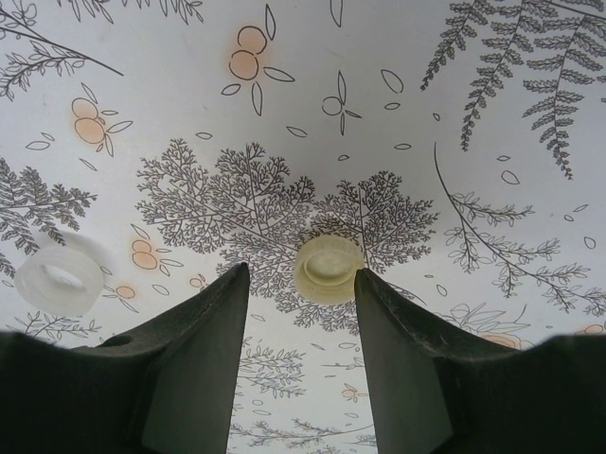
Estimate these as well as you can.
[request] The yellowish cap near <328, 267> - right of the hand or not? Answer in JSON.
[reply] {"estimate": true}
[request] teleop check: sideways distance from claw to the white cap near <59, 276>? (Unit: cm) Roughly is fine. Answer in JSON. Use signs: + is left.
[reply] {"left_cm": 10}
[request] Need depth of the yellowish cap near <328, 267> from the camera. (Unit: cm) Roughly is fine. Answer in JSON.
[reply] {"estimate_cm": 16}
